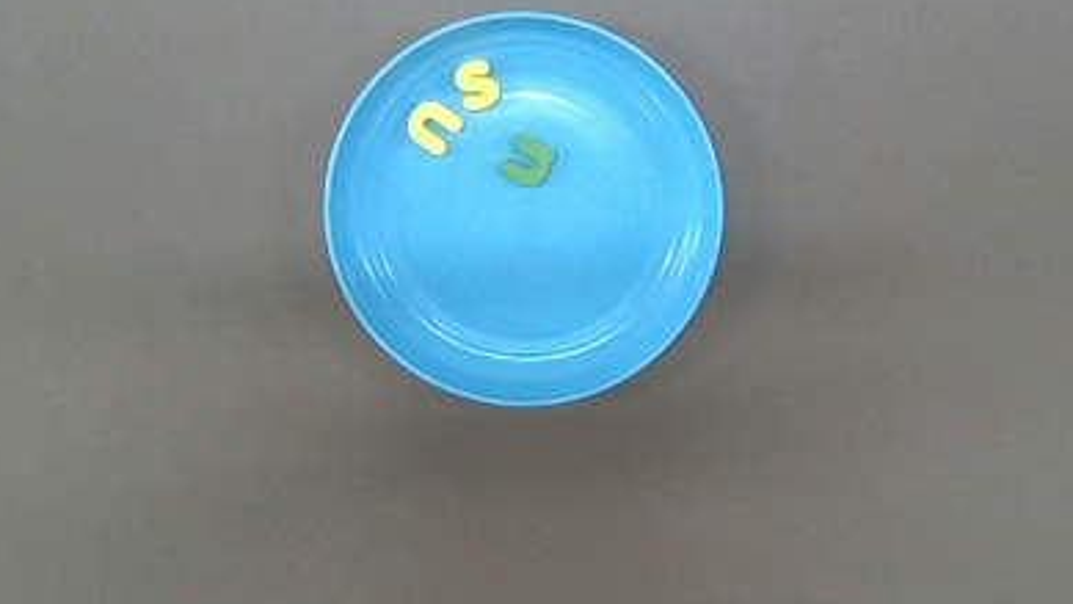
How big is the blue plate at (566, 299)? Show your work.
True span ≈ 19.7 cm
Opposite edges: (324, 209), (724, 209)
Span in the image = 724 − 324 = 400 px
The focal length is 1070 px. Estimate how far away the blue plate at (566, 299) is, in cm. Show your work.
Depth = focal length × true span ÷ span in the image = 1070 × 19.7 ÷ 400 = 52.7 cm
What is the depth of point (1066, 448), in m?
0.575
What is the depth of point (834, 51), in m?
0.536
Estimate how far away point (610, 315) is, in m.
0.553
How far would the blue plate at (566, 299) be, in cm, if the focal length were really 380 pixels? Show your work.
Depth = focal length × true span ÷ span in the image = 380 × 19.7 ÷ 400 = 18.7 cm
